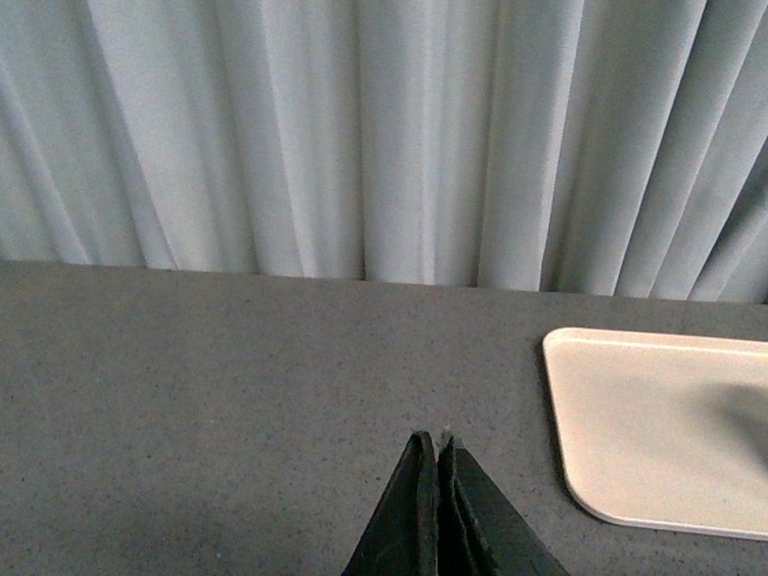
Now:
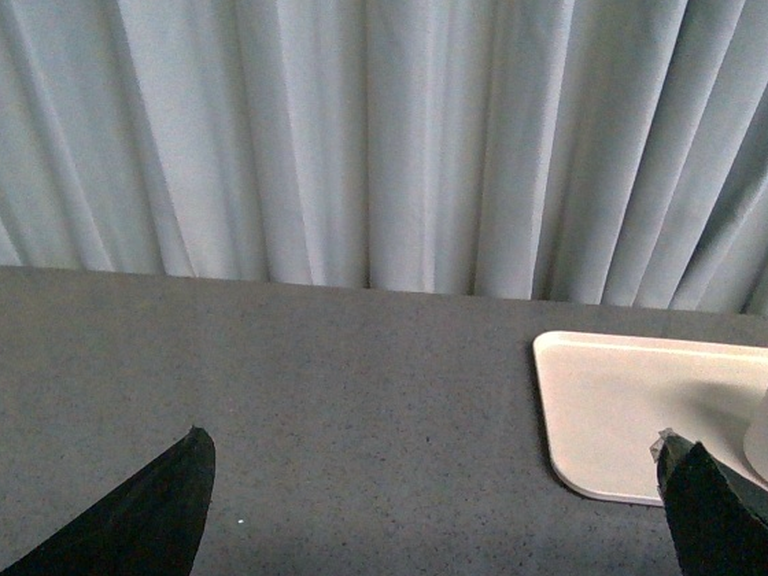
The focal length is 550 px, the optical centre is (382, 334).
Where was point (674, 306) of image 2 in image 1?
[693, 297]
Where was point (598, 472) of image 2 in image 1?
[618, 491]
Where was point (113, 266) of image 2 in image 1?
[89, 258]
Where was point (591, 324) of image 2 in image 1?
[605, 318]
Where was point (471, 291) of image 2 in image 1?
[474, 281]
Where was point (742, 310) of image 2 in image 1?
[766, 301]
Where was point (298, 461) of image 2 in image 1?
[284, 482]
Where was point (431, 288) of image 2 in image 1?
[431, 279]
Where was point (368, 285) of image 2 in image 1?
[363, 277]
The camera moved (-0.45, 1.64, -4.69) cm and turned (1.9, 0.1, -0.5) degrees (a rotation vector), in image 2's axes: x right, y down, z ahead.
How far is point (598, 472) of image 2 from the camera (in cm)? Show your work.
In image 1: (618, 491)
Lens distortion: small
Without the rotation = (618, 491) rotated by (-1.9, -0.1, 0.5) degrees = (618, 513)
Shift in y = 513 − 472 = 41 px
Pixels from centre = 513 − 334 = 179 px
Depth = (focal length × move down − pixels from centre × move ahead) / shift = (550 × 1.64 − 179 × (-4.69)) / 41 = (902 − (-839.51)) / 41 = 1741.51 / 41 = 42.5 cm
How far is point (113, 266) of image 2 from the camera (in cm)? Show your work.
In image 1: (89, 258)
Lens distortion: small
Without the rotation = (89, 258) rotated by (-1.9, -0.1, 0.5) degrees = (90, 274)
Shift in x = 90 − 113 = -23 px
Pixels from centre = 90 − 382 = -292 px
Depth = (focal length × move right − pixels from centre × move ahead) / shift = (550 × (-0.45) − (-292) × (-4.69)) / (-23) = (-247.5 − 1369.48) / (-23) = -1616.98 / (-23) = 70.3 cm
